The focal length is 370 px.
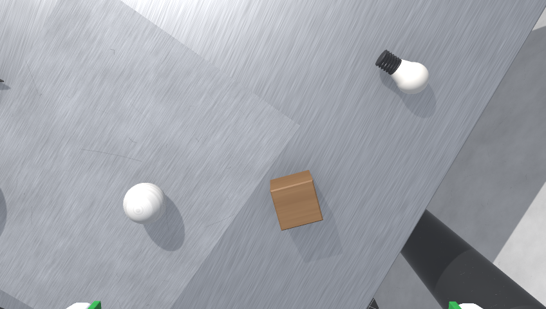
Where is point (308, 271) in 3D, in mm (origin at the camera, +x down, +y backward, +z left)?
(124, -392, -37)

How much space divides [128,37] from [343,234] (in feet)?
0.941

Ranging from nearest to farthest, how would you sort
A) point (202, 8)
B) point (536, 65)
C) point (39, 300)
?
point (202, 8) → point (39, 300) → point (536, 65)

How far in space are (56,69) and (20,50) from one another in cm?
3.7

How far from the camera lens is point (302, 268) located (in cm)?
39.1

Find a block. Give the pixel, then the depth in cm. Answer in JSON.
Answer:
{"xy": [295, 200], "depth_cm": 33.5}

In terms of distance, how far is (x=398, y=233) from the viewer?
1.259 feet

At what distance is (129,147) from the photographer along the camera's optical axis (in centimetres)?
36.6

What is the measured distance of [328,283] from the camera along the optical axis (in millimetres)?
394

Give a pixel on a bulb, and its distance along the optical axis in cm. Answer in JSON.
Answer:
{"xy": [404, 73], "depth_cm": 32.9}

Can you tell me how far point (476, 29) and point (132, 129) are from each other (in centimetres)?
34.2

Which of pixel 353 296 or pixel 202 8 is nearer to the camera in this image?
pixel 202 8

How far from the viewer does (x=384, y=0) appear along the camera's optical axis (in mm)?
340

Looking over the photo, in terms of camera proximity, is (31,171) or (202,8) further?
(31,171)

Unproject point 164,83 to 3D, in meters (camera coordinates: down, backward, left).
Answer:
(-0.068, -0.354, 0.104)

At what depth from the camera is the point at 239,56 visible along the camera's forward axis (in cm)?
35.0

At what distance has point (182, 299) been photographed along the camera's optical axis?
1.305 feet

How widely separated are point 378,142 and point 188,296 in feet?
0.846

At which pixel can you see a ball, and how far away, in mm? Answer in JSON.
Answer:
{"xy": [145, 203], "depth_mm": 337}

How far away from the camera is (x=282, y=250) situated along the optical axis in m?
0.387
